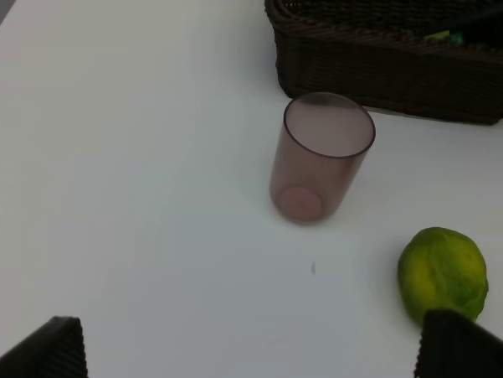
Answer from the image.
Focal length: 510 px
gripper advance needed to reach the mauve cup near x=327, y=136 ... 29.2 cm
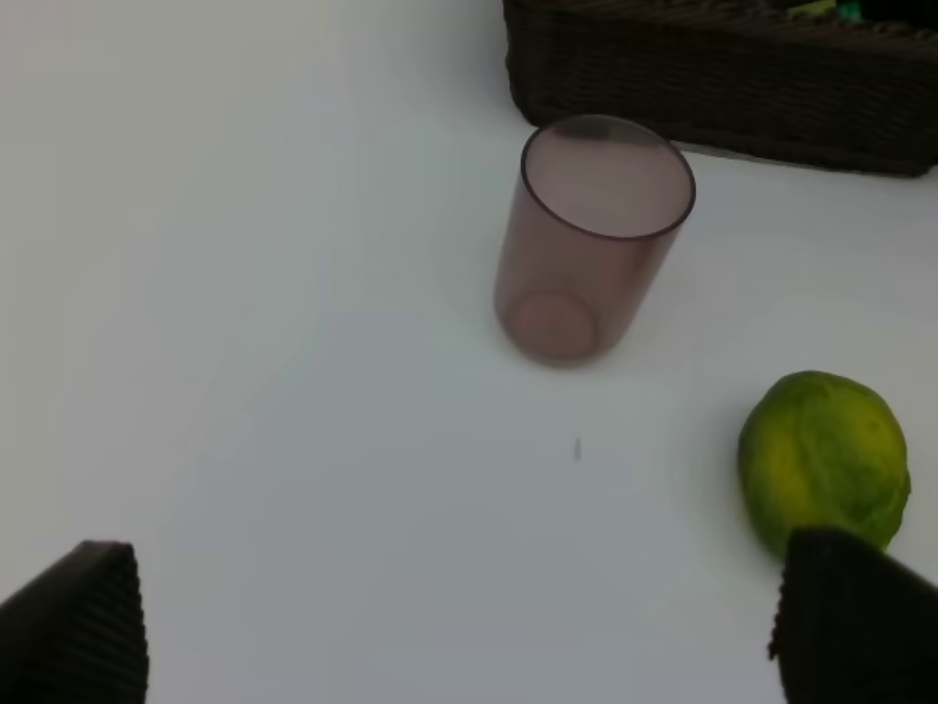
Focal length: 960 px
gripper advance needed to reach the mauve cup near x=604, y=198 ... 29.2 cm
